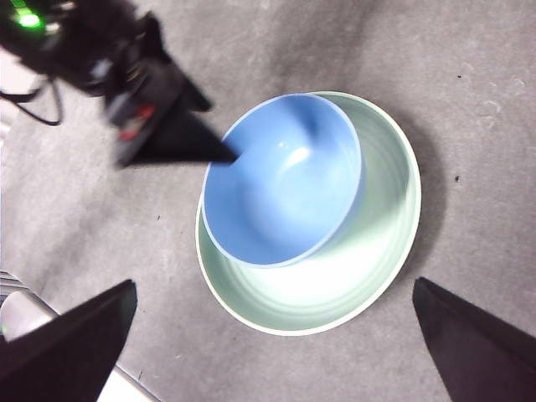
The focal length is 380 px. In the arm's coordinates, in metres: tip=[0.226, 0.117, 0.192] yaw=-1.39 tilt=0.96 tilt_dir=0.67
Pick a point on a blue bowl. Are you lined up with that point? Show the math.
Blue bowl: at (284, 178)
Spot straight below the gripper: (416, 335)
Gap right in the picture: about -0.092 m
Gap up in the picture: about 0.137 m
Picture right, in the arm's axes = (cos(yaw), sin(yaw)) = (cos(-1.39), sin(-1.39)) = (0.180, -0.984)
Picture up, in the arm's axes = (-sin(yaw), cos(yaw)) = (0.984, 0.180)
Move = gap right * picture right + gap up * picture up = -0.092 * (0.180, -0.984) + 0.137 * (0.984, 0.180) = (0.118, 0.115) m
New position = tip + move = (0.226, 0.117) + (0.118, 0.115) = (0.344, 0.232) m
Distance to move = sqrt(0.118^2 + 0.115^2) = 0.165 m
Lined up (within 0.02 m)? 0.165 >= 0.02, so no
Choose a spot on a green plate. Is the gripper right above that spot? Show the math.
Green plate: at (380, 243)
Spot straight below the gripper: (416, 335)
Gap right in the picture: about -0.015 m
Gap up in the picture: about 0.065 m
Picture right, in the arm's axes = (cos(yaw), sin(yaw)) = (cos(-1.39), sin(-1.39)) = (0.180, -0.984)
Picture up, in the arm's axes = (-sin(yaw), cos(yaw)) = (0.984, 0.180)
Move = gap right * picture right + gap up * picture up = -0.015 * (0.180, -0.984) + 0.065 * (0.984, 0.180) = (0.061, 0.026) m
New position = tip + move = (0.226, 0.117) + (0.061, 0.026) = (0.287, 0.143) m
Distance to move = sqrt(0.061^2 + 0.026^2) = 0.066 m
Lined up (within 0.02 m)? 0.066 >= 0.02, so no
